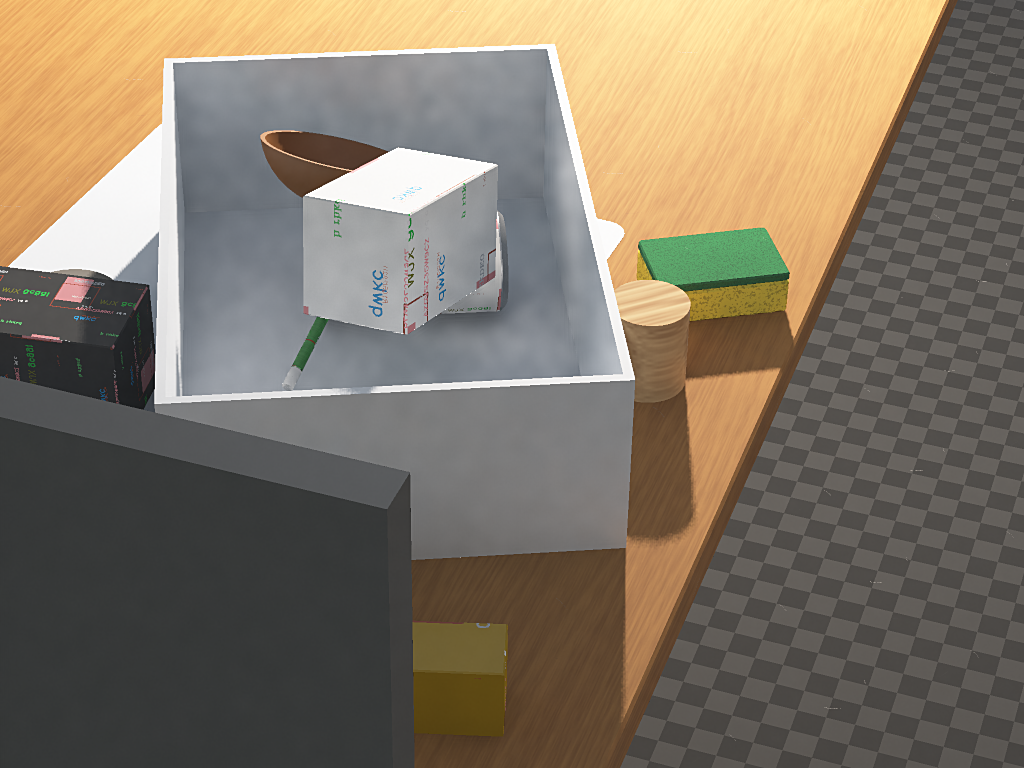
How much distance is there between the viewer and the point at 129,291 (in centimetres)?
145.7

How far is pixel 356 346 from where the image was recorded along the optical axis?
1.54m

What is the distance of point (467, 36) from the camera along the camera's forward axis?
1876 mm

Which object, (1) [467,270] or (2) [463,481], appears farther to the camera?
(1) [467,270]

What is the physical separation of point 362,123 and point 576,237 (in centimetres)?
21.1

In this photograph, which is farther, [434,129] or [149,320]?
[434,129]

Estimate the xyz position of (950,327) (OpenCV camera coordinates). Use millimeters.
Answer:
(497, -64, 2738)

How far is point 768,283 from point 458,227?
0.786 ft

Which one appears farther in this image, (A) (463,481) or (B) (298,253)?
(B) (298,253)

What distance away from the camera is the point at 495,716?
1.25m

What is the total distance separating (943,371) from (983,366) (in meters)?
0.05

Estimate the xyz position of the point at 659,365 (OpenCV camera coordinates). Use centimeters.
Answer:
(9.1, -1.1, 148.3)

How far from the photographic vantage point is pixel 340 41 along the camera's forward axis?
1.87 meters

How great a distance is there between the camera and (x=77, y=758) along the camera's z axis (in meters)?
0.89

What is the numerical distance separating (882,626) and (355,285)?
1.07 metres

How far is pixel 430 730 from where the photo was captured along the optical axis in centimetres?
126.2

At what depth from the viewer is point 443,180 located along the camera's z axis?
1432 millimetres
